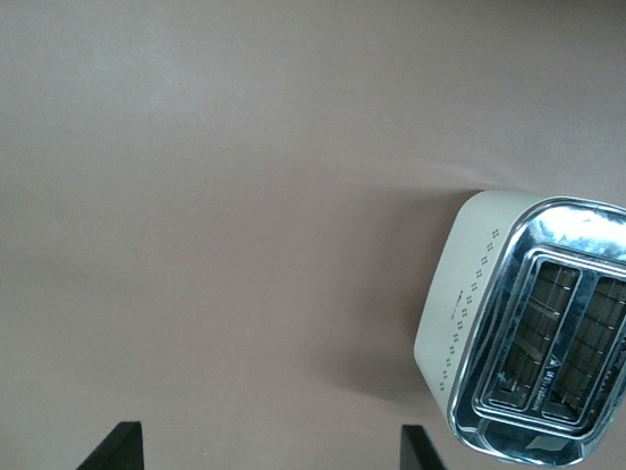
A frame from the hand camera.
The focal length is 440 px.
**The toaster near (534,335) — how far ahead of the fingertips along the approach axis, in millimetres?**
238 millimetres

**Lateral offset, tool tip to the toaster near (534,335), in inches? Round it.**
9 inches right

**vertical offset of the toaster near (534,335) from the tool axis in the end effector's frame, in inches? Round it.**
1 inch down

